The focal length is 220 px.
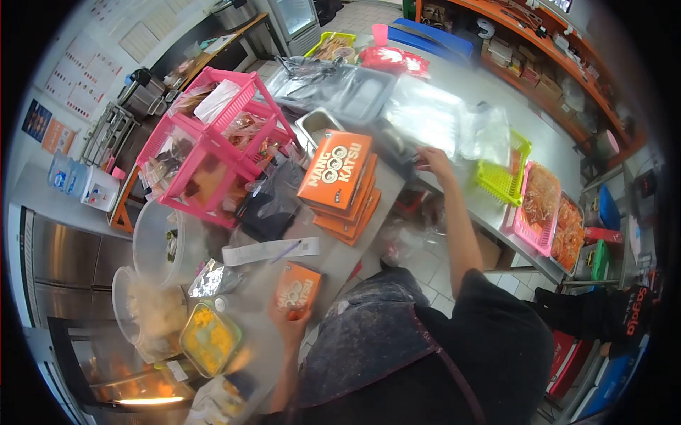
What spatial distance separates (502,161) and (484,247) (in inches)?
21.16

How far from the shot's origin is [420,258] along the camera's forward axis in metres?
1.205

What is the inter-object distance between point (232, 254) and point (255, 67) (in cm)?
233.9

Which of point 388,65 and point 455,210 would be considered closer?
point 455,210

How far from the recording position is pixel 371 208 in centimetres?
60.1

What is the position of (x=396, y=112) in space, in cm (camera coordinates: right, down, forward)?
(21.0, -37.8, 68.3)

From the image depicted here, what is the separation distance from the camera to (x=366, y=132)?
0.641 metres

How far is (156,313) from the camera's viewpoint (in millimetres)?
518

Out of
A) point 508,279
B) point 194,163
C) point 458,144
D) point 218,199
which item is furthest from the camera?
point 508,279

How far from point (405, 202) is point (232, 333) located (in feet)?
3.659

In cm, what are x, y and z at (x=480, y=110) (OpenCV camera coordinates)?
(53.7, -40.9, 61.0)

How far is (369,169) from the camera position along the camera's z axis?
49.5 centimetres

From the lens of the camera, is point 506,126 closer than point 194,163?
No

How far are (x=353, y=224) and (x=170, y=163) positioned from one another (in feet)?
1.687

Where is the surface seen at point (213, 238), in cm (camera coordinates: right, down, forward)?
(-38.9, 6.0, 60.9)

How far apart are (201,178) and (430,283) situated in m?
1.331

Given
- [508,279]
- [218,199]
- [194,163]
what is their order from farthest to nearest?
1. [508,279]
2. [218,199]
3. [194,163]

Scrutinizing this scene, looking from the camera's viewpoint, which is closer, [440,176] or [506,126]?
[440,176]

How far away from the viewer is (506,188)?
0.581m

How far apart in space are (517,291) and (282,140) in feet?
5.741

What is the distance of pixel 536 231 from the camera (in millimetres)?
526

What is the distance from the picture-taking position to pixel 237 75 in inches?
17.54

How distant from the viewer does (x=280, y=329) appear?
0.499 m
